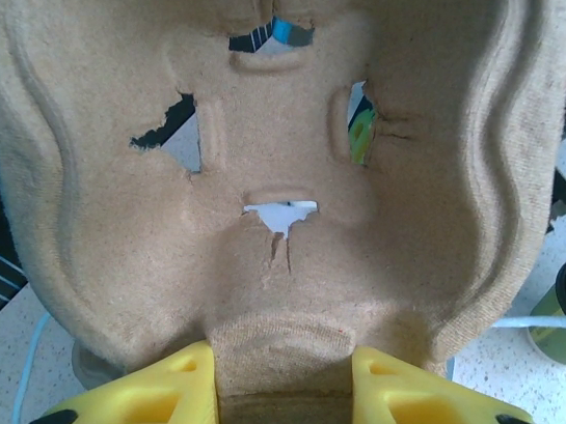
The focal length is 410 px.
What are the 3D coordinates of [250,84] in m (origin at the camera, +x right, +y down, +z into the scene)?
(-0.009, -0.035, 0.110)

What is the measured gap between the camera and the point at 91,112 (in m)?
0.085

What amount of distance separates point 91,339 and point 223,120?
0.065 metres

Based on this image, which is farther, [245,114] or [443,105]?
[245,114]

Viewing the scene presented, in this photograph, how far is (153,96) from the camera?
0.102 m

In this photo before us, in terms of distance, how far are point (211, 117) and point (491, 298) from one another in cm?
8.2

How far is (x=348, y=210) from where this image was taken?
112mm

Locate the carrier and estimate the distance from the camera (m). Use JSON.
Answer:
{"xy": [270, 150], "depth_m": 0.118}

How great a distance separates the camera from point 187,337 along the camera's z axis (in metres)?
0.093

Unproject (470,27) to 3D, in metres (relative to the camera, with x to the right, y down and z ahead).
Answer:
(0.035, -0.034, 0.075)

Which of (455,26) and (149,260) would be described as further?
(149,260)

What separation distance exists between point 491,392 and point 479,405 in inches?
15.52

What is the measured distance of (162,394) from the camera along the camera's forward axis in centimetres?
6.9

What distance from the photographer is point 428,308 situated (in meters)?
0.086

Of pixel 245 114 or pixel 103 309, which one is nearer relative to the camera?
pixel 103 309

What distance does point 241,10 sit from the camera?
96mm

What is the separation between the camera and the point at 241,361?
0.084m

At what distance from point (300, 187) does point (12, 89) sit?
2.91 inches
